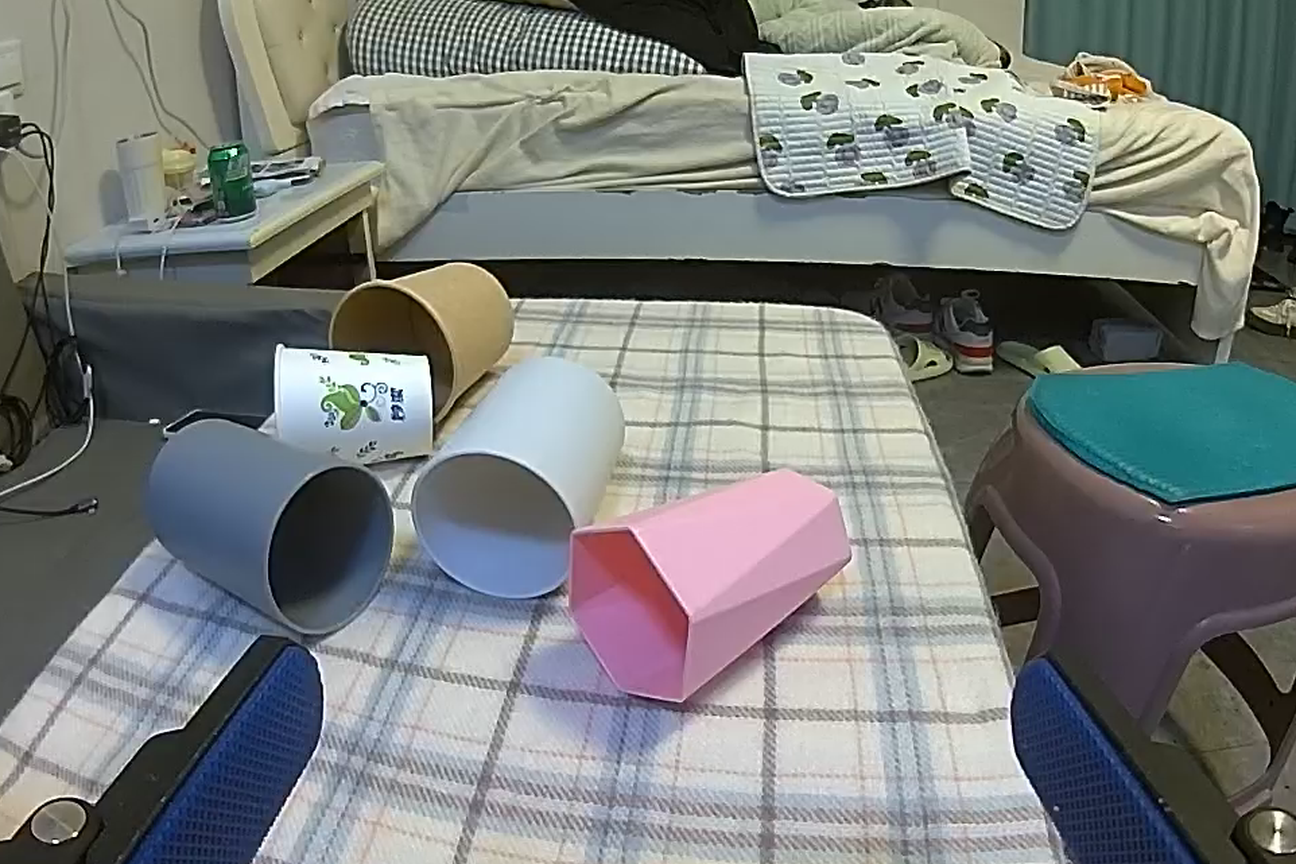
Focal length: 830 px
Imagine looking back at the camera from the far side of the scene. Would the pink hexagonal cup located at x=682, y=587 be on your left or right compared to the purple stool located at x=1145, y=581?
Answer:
right
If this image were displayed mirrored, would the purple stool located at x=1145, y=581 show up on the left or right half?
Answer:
left
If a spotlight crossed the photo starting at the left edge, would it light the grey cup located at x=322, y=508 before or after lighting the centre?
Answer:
before
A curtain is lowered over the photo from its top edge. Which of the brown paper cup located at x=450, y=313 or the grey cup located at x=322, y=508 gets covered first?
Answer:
the brown paper cup
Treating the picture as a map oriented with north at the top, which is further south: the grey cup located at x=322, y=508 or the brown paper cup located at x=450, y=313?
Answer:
the grey cup
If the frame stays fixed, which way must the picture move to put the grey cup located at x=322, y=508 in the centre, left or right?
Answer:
right
